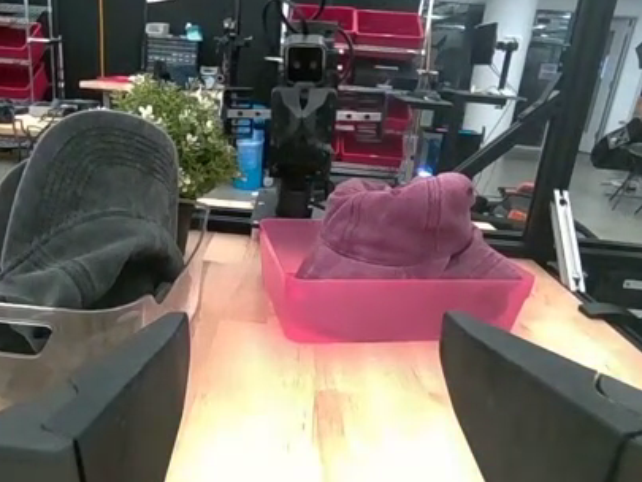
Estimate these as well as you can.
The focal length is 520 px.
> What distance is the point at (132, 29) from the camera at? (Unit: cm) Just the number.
508.6
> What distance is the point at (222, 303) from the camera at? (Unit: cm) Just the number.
54.9
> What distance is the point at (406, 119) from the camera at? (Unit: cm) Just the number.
507.0
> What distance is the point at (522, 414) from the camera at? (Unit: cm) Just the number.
8.1
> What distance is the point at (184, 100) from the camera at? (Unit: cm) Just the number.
58.2
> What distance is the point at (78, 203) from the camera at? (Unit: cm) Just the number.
36.0
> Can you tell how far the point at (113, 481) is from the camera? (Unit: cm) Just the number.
6.6
